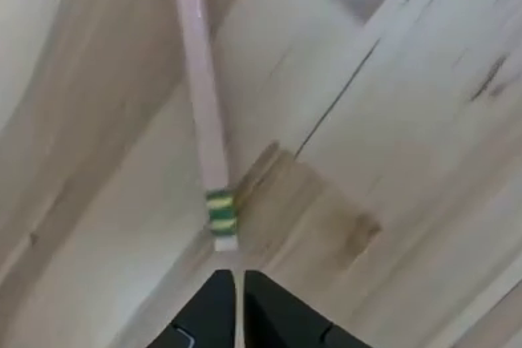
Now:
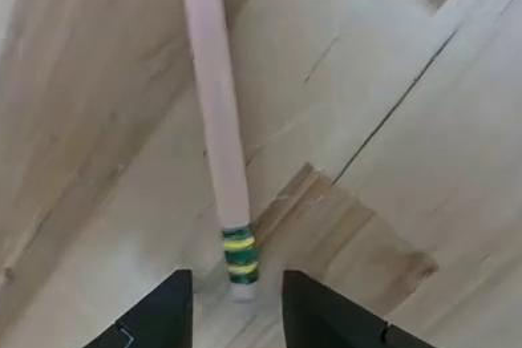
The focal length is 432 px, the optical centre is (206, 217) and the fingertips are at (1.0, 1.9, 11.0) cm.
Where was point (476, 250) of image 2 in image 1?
[411, 213]
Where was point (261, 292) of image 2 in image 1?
[239, 248]
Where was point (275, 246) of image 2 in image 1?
[250, 209]
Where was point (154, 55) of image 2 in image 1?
[158, 53]
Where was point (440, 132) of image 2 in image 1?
[375, 116]
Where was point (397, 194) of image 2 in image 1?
[345, 166]
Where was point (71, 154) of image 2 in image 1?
[88, 135]
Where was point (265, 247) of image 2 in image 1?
[243, 210]
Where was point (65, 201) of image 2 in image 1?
[83, 172]
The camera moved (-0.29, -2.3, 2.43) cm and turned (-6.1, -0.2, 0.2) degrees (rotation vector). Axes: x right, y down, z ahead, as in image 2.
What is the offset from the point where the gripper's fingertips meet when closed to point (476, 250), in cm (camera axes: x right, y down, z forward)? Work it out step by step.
Same point in image 1: (411, 213)
Lens distortion: small
Without the rotation = (411, 213) rotated by (6.1, 0.2, -0.2) degrees = (414, 166)
Disparity in y = 166 - 250 = -84 px
Pixels from centre = 166 - 217 = -51 px
Depth = (focal length * move down - pixels from centre * move ahead) / disparity = (432 * (-2.3) - (-51) * 2.43) / (-84) = (-993.6 - (-123.93)) / (-84) = -869.67 / (-84) = 10.4 cm
Right of the camera = (x - centre x) * depth / focal length = (476 - 206) * 10.4 / 432 = 6.5 cm
Down from the camera = (y - centre y) * depth / focal length = (250 - 217) * 10.4 / 432 = 0.8 cm
From the fingertips = (right, down, depth) - fingertips = (6.5, 0.8, 10.4) - (1.0, 1.9, 11.0) = (5.5, -1.1, -0.6) cm
Between the fingers? no
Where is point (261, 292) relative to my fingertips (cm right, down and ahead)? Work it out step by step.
Same point in image 1: (239, 248)
Lens distortion: small
Without the rotation = (239, 248) rotated by (6.1, 0.2, -0.2) degrees = (240, 202)
Disparity in y = 202 - 292 = -90 px
Pixels from centre = 202 - 217 = -15 px
Depth = (focal length * move down - pixels from centre * move ahead) / disparity = (432 * (-2.3) - (-15) * 2.43) / (-90) = (-993.6 - (-36.45)) / (-90) = -957.15 / (-90) = 10.6 cm
Right of the camera = (x - centre x) * depth / focal length = (261 - 206) * 10.6 / 432 = 1.3 cm
Down from the camera = (y - centre y) * depth / focal length = (292 - 217) * 10.6 / 432 = 1.8 cm
From the fingertips = (right, down, depth) - fingertips = (1.3, 1.8, 10.6) - (1.0, 1.9, 11.0) = (0.3, -0.1, -0.4) cm
Between the fingers? yes
